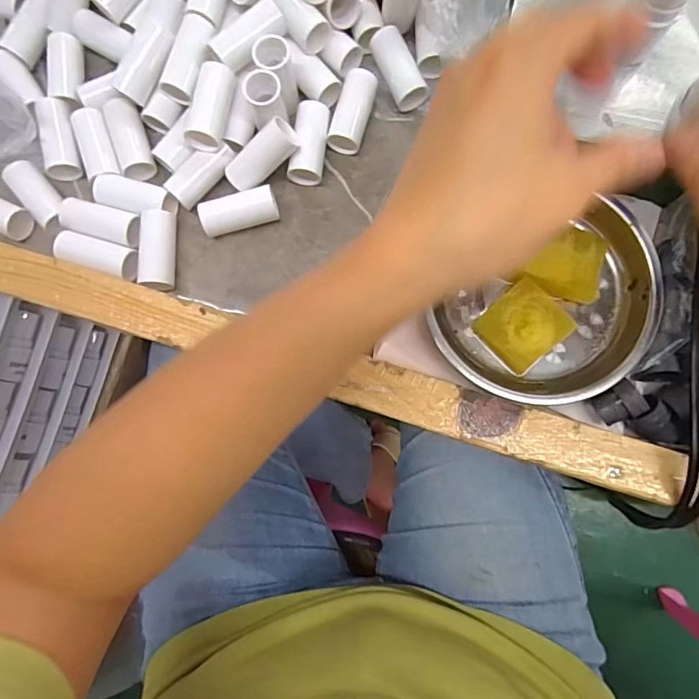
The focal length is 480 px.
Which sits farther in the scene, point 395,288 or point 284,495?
point 284,495

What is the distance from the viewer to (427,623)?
32.8cm

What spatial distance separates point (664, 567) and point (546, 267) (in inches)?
34.16

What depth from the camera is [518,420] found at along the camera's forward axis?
0.260 meters

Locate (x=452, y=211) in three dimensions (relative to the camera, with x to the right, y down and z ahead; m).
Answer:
(0.036, -0.048, 0.167)

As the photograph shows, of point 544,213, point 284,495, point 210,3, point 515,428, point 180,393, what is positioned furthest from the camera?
point 284,495

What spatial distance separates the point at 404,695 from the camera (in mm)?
278

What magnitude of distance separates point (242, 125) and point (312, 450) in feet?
1.392

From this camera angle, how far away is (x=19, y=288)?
0.926 feet

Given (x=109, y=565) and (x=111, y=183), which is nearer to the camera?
(x=109, y=565)

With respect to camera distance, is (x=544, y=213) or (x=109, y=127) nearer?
(x=544, y=213)

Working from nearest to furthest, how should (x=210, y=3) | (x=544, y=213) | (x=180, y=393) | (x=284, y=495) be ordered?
(x=544, y=213) → (x=180, y=393) → (x=210, y=3) → (x=284, y=495)

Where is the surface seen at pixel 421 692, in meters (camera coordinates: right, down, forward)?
(0.042, 0.202, 0.280)

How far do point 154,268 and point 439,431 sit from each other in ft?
0.636

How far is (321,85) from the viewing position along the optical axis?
11.53 inches

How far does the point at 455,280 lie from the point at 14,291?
26.2 cm

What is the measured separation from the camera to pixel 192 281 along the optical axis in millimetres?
298

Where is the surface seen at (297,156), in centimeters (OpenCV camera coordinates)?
(-3.1, -11.6, 28.7)

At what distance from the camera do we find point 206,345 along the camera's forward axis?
0.207m

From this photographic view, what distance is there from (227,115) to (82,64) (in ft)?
0.389

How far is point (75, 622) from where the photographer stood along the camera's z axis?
20.3 cm

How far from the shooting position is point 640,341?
269 mm

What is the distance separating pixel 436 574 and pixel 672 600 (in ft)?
2.266
